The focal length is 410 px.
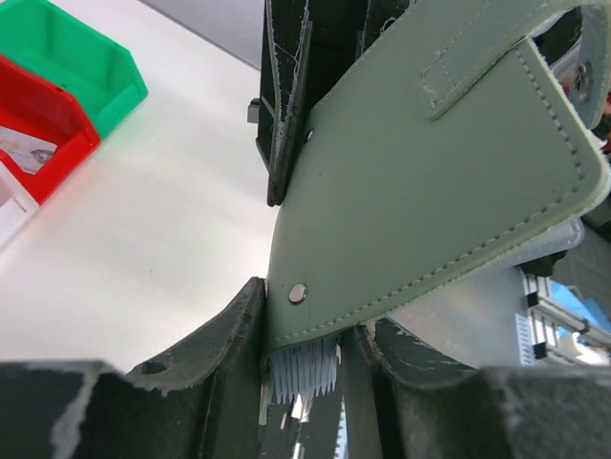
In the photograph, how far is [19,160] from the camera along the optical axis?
0.50 meters

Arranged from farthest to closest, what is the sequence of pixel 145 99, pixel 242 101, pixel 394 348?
pixel 242 101
pixel 145 99
pixel 394 348

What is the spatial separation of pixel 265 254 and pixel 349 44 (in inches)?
16.87

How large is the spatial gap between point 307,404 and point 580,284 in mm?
2787

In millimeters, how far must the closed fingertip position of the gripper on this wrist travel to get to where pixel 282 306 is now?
28

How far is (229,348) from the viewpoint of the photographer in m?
0.08

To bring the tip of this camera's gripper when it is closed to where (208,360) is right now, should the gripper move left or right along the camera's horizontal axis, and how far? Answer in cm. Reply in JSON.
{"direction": "left", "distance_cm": 1.7}

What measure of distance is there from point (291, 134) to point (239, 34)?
764 mm

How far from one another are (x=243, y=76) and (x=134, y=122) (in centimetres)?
25.5

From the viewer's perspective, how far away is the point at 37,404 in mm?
32

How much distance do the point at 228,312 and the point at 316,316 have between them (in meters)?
0.02

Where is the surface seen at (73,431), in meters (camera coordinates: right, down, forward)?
(-0.018, 0.015, 0.031)

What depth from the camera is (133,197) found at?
0.54 meters

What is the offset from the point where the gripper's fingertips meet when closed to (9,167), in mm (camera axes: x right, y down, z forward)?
(-302, -82, 271)

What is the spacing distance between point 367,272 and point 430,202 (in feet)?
0.07

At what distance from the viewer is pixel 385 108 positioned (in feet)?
0.39

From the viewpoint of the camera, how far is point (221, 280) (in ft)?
1.79

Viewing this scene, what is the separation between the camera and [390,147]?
0.354ft

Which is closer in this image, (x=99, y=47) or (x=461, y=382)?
(x=461, y=382)

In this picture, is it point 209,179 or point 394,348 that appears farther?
point 209,179

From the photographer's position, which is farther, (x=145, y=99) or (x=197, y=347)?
(x=145, y=99)

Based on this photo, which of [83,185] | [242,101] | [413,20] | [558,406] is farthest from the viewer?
[242,101]

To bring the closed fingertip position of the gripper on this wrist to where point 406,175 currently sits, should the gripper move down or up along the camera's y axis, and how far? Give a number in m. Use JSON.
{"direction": "up", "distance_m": 0.032}

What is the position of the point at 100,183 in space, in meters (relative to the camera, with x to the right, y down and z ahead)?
(-0.264, -0.060, 0.533)

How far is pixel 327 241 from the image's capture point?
11.7cm

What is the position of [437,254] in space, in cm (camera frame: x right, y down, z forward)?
(2.6, 0.5, 8.2)

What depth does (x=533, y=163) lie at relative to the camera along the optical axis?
7.1 centimetres
